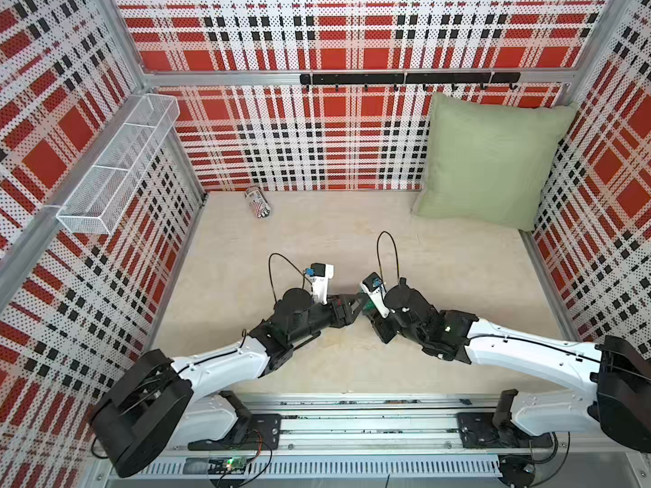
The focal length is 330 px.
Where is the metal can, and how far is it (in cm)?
(255, 197), 118.5 cm
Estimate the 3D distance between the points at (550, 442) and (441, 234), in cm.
60.8
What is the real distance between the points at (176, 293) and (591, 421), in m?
1.00
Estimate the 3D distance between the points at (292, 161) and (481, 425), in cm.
95.0
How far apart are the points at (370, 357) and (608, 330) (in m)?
0.61
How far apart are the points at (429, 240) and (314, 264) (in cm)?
49.2
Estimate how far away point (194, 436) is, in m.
0.55
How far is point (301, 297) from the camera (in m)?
0.65
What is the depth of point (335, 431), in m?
0.76
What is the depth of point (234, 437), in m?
0.65
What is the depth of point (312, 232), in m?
1.14
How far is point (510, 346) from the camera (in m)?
0.51
